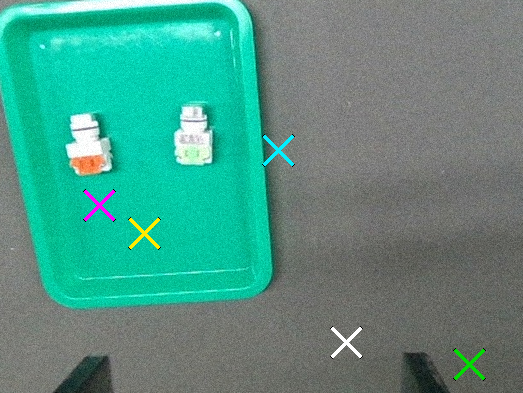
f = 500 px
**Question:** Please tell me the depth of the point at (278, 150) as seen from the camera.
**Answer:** Roughly 21.9 inches.

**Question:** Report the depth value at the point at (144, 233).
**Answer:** Roughly 23.2 inches.

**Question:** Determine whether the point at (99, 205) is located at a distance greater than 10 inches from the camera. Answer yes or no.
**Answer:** Yes.

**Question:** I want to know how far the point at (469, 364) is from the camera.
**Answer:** Roughly 24.2 inches.

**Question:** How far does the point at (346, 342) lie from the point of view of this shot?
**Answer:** Roughly 24.3 inches.

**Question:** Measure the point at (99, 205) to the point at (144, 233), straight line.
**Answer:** Roughly 2.3 inches.

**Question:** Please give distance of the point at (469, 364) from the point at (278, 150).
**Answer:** Roughly 14.4 inches.

